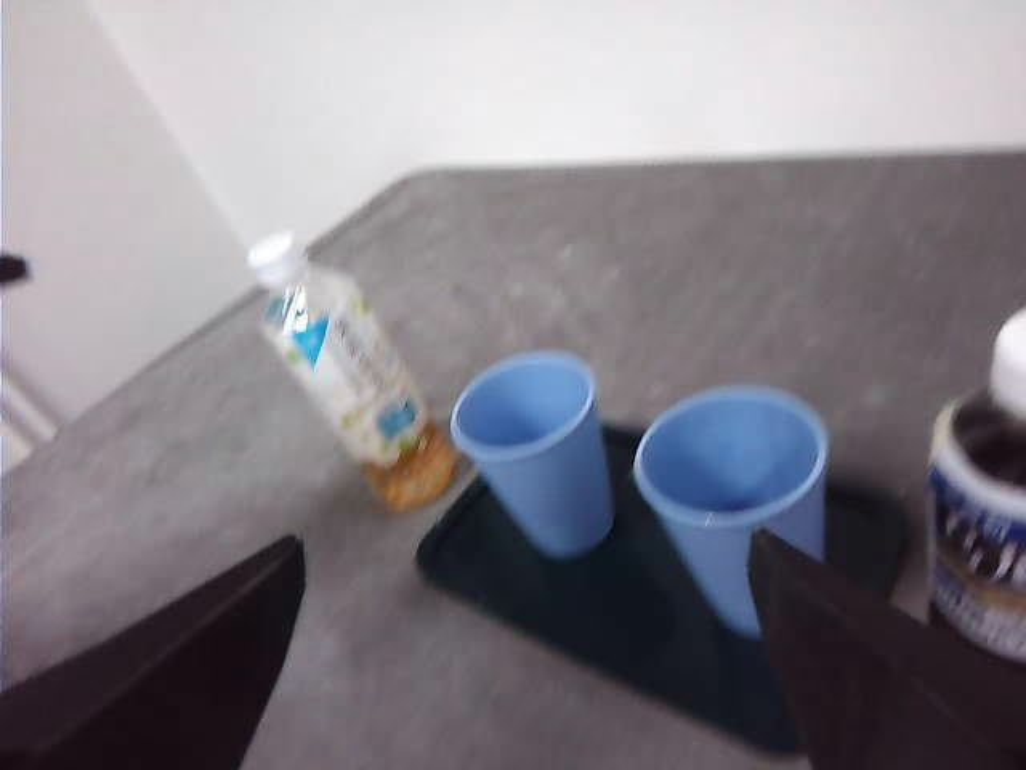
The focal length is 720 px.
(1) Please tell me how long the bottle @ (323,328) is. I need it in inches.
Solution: 8.2 inches
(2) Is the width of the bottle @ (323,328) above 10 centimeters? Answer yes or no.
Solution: no
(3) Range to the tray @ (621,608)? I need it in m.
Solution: 0.402 meters
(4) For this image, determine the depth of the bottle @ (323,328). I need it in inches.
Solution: 17.2 inches
